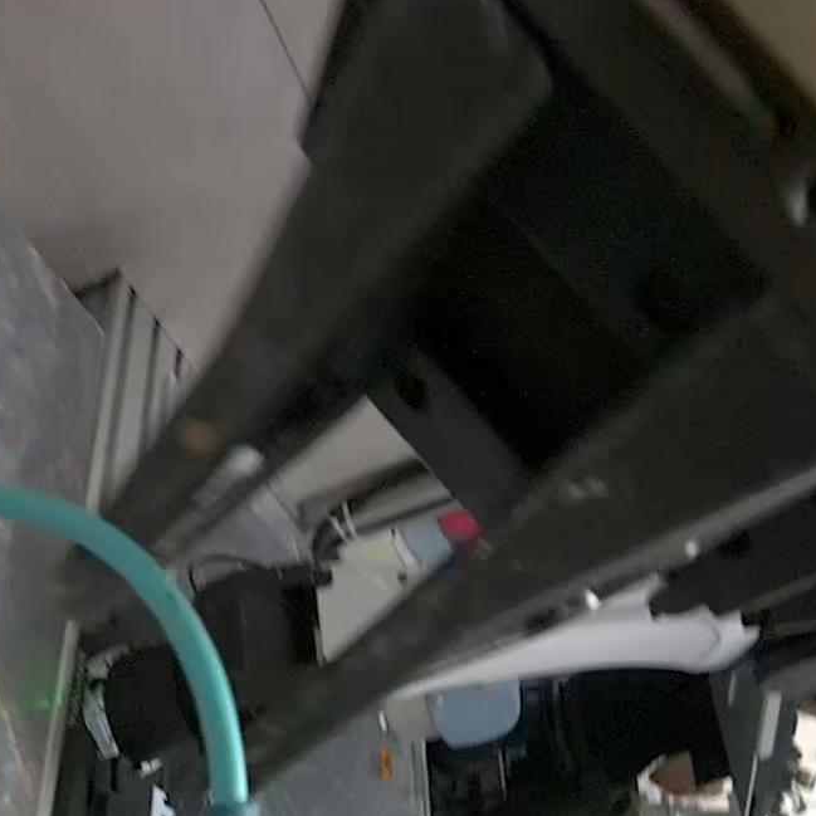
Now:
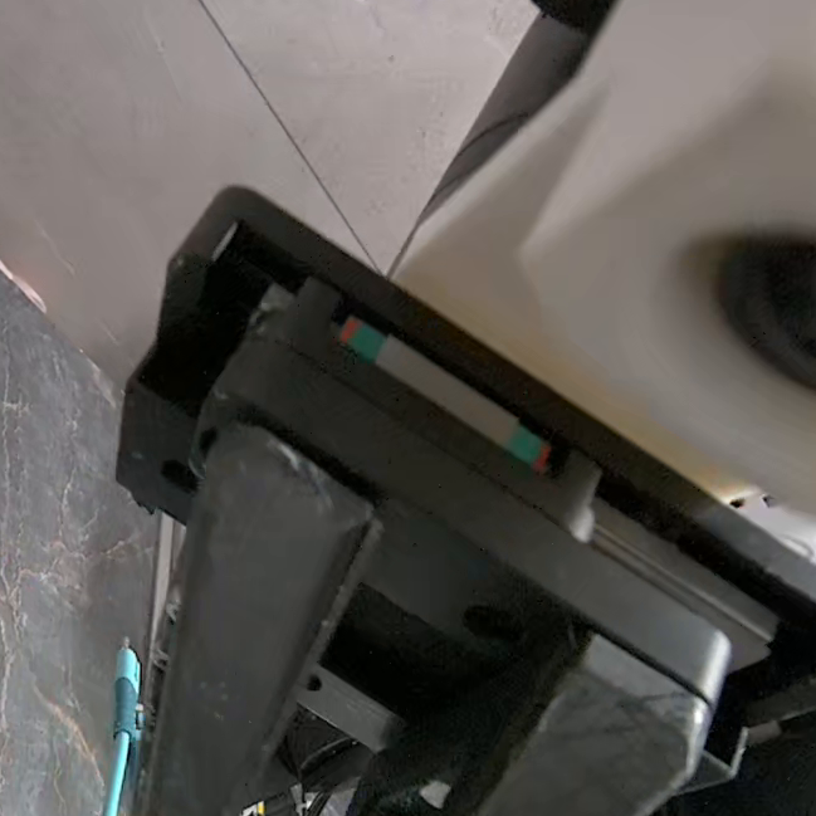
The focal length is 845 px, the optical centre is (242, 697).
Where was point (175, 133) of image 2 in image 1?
out of view
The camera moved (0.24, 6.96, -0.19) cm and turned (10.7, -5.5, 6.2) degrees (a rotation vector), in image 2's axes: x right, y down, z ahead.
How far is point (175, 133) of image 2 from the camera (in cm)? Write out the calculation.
Match in image 1: out of view, so can't triangulate
Estimated depth: about 54.3 cm
